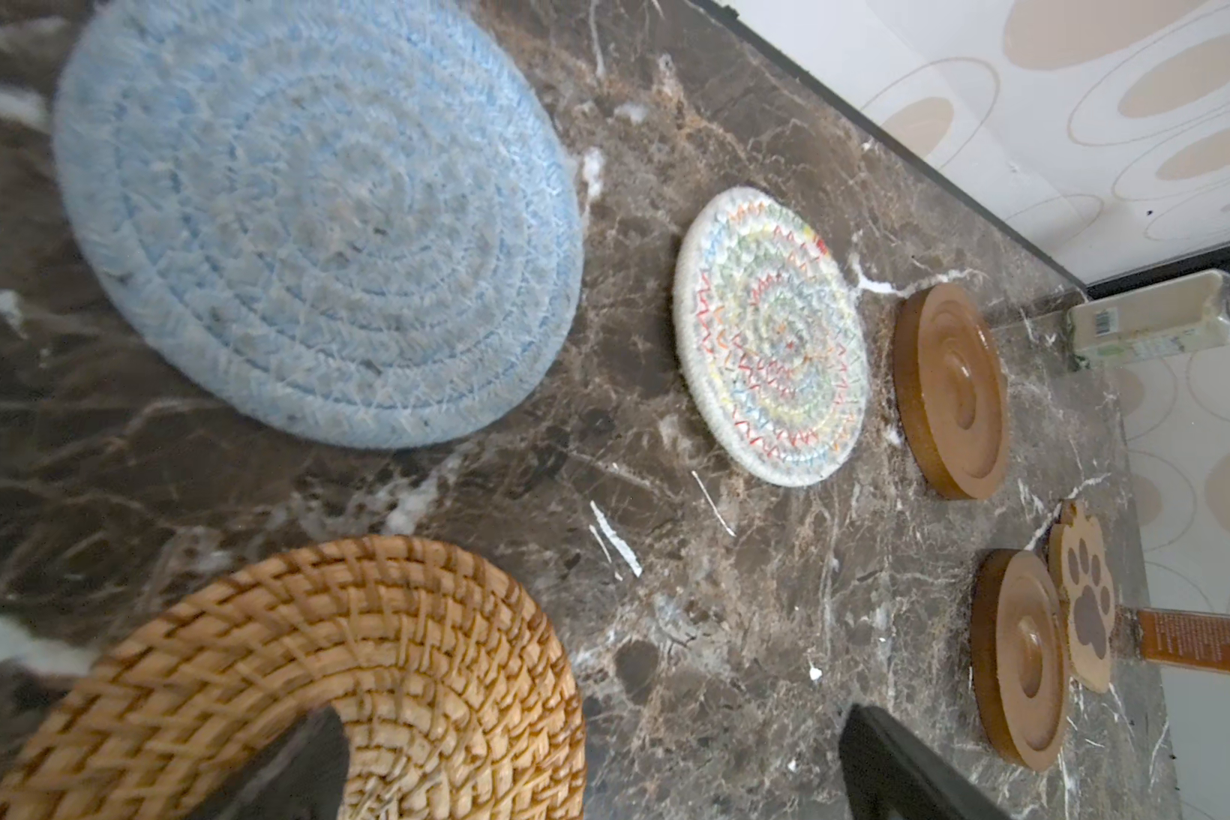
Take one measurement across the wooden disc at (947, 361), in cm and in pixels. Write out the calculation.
Actual size ≈ 10.4 cm
Opposite edges: (937, 286), (966, 498)
Size in pixels = sqrt((966 - 937)^2 + (498 - 286)^2) = 214 px
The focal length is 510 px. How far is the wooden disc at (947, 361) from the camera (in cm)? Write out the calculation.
Distance = focal length * actual size / size in pixels = 510 * 10.4 / 214 = 24.8 cm
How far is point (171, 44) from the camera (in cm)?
9.5
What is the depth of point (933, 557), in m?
0.253
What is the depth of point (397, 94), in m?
0.118
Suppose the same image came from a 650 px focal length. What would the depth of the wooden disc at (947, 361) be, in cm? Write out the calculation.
Distance = focal length * actual size / size in pixels = 650 * 10.4 / 214 = 31.6 cm
